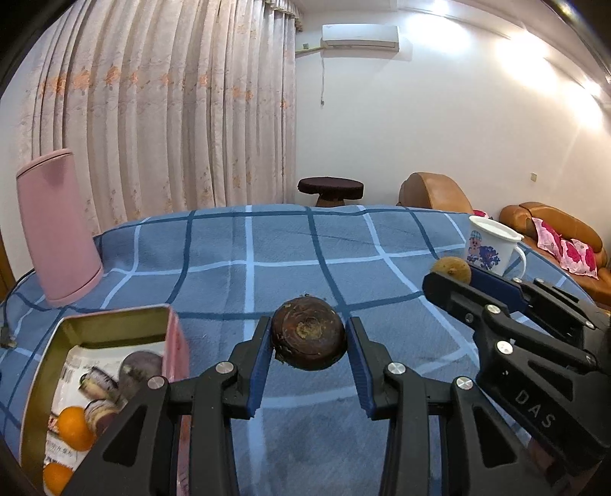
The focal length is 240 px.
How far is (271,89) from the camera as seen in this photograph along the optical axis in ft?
5.490

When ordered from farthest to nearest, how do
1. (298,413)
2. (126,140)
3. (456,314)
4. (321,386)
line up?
(126,140), (321,386), (298,413), (456,314)

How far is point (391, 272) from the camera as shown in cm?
32.4

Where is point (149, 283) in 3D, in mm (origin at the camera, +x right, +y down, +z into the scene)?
(-228, 30, 283)

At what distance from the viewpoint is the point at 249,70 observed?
1329 millimetres

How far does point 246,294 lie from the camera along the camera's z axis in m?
0.270

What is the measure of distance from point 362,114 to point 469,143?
118.2 centimetres

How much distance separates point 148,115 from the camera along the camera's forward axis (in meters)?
0.780

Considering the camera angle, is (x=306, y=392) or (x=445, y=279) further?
(x=306, y=392)

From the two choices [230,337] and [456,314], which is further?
[230,337]

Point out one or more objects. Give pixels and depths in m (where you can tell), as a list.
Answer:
- dark brown round fruit (307, 335): 0.104 m
- pink kettle (57, 229)
- open pink tin (96, 336)

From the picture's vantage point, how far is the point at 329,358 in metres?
0.101

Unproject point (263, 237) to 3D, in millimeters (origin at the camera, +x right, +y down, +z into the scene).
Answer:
(-70, -41, 365)

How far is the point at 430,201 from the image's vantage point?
3.785ft

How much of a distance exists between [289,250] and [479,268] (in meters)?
0.273

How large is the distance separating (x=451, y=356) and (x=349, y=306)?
0.128 meters

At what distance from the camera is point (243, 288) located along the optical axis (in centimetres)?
28.0

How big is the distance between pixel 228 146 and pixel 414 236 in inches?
58.26
